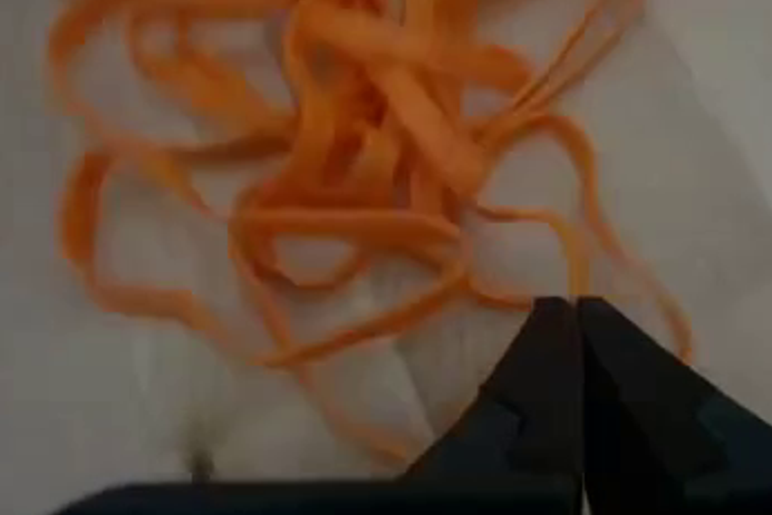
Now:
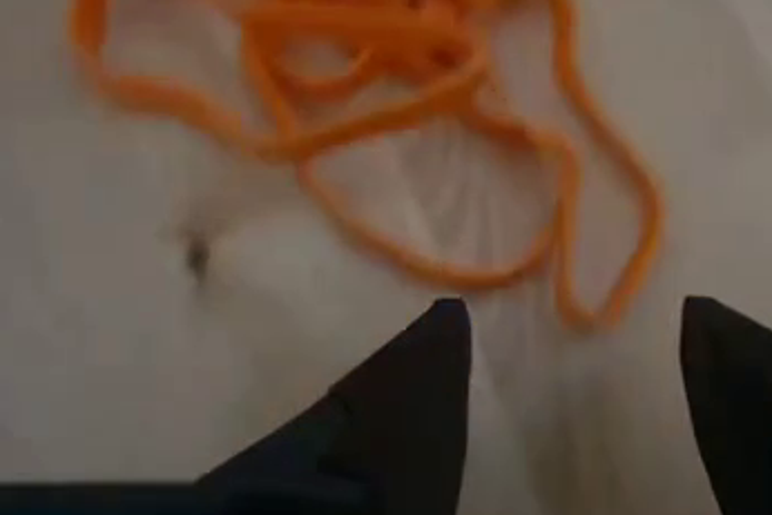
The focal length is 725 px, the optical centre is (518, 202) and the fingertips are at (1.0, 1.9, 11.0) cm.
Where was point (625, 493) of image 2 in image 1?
out of view
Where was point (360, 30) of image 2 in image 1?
[350, 226]
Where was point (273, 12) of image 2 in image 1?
[263, 217]
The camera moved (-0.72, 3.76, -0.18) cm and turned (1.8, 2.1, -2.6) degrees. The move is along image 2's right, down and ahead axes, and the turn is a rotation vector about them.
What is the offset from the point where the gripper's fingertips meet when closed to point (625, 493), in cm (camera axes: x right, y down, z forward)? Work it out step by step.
In image 1: out of view, so can't triangulate
Depth by eye: about 12.1 cm
Right of the camera = (x - centre x) * depth / focal length = (625 - 518) * 12.1 / 725 = 1.8 cm
Down from the camera = (y - centre y) * depth / focal length = (493 - 202) * 12.1 / 725 = 4.9 cm
From the fingertips = (right, down, depth) - fingertips = (1.8, 4.9, 12.1) - (1.0, 1.9, 11.0) = (0.8, 3.0, 1.1) cm
Between the fingers? no
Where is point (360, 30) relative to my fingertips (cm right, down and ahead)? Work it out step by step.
In image 1: (350, 226)
Lens distortion: small
Corrected for the turn = (350, 226) rotated by (-1.8, -2.1, 2.6) degrees = (320, 241)
Disparity in y = 241 - 30 = 211 px
Pixels from centre = 241 - 202 = 39 px
Depth = (focal length * move down - pixels from centre * move ahead) / disparity = (725 * 3.76 - 39 * (-0.18)) / 211 = (2726 - (-7.02)) / 211 = 2733.02 / 211 = 13.0 cm
Right of the camera = (x - centre x) * depth / focal length = (360 - 518) * 13.0 / 725 = -2.8 cm
Down from the camera = (y - centre y) * depth / focal length = (30 - 202) * 13.0 / 725 = -3.1 cm
From the fingertips = (right, down, depth) - fingertips = (-2.8, -3.1, 13.0) - (1.0, 1.9, 11.0) = (-3.8, -5.0, 2.0) cm
Between the fingers? no
